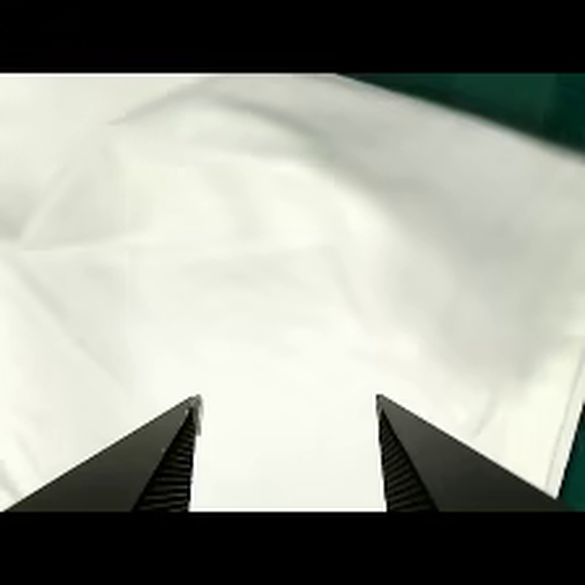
Input: From the camera's point of view, which is nearer: the surface at (476, 160) or the surface at (254, 220)? Reply in plain English.
Output: Depth-wise, of the surface at (476, 160) and the surface at (254, 220), the nearer is the surface at (476, 160).
Input: Can you tell me which is farther away, the surface at (565, 270) or the surface at (199, 97)? Reply in plain English.
Output: Of the surface at (565, 270) and the surface at (199, 97), the camera is farther from the surface at (199, 97).
Input: which is nearer, the surface at (194, 158) or the surface at (56, 301)
Reply in plain English.
Output: Of the surface at (194, 158) and the surface at (56, 301), the one in front from the camera's view is the surface at (194, 158).
Input: Estimate how far from the lens the surface at (447, 189) is. Reply in plain English.
Output: The surface at (447, 189) appears at a camera distance of 257 mm.
